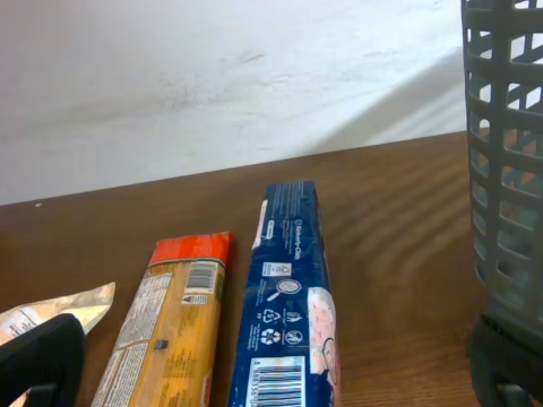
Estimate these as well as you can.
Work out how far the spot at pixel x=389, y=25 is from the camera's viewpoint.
approximately 52.7 cm
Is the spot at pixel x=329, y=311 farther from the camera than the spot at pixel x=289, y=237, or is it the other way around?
the spot at pixel x=289, y=237
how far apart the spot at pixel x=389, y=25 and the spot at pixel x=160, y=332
approximately 50.4 cm
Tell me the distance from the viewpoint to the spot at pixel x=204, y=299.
approximately 33.3 cm
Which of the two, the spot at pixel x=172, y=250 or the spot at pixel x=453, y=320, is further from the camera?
the spot at pixel x=172, y=250
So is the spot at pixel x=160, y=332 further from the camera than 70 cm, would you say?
no
